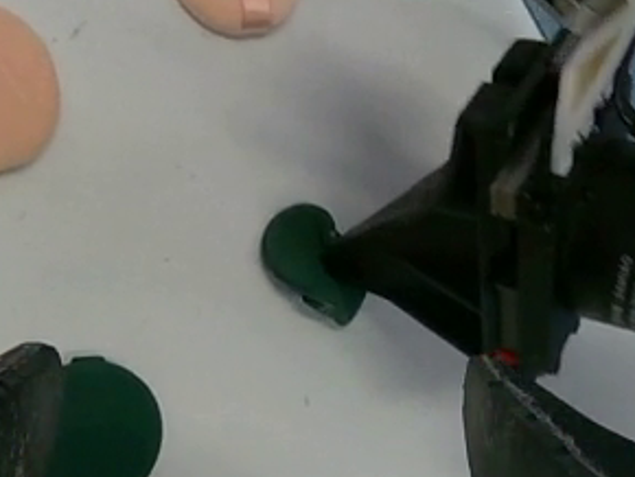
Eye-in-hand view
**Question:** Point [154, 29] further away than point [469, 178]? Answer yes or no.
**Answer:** Yes

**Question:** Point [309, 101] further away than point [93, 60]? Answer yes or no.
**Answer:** Yes

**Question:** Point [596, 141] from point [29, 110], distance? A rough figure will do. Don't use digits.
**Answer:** Eighteen centimetres

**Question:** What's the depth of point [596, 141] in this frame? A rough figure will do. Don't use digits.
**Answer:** Twenty-five centimetres

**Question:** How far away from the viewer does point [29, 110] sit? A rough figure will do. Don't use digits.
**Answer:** Twenty-eight centimetres

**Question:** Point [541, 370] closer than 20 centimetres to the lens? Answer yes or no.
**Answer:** No

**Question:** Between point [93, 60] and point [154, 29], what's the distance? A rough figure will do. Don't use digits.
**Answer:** Three centimetres

